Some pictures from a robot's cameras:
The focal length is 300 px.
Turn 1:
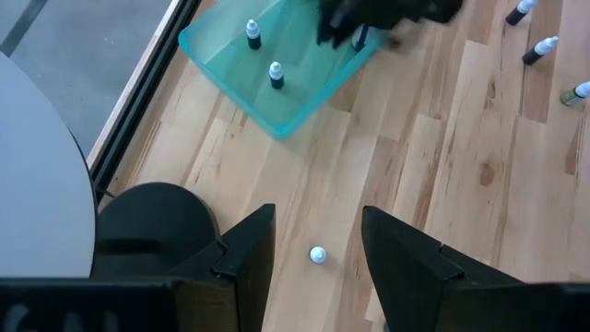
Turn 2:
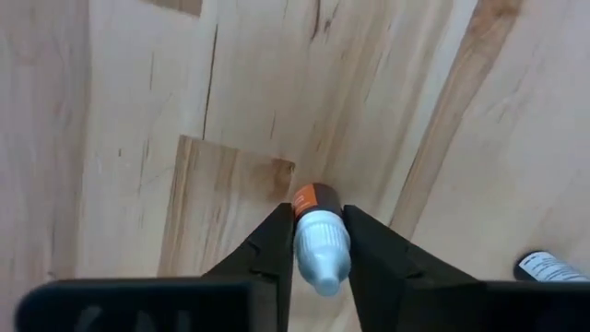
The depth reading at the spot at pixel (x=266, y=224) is 87mm.
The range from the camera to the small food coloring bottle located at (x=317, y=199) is 96mm.
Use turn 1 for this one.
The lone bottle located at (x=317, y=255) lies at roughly 343mm from the camera.
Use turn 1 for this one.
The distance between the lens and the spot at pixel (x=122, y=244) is 286mm.
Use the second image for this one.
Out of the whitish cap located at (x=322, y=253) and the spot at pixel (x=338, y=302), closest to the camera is the whitish cap located at (x=322, y=253).
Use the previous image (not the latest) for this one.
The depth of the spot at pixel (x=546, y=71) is 443mm.
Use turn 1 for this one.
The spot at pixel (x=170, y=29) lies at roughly 435mm from the camera.
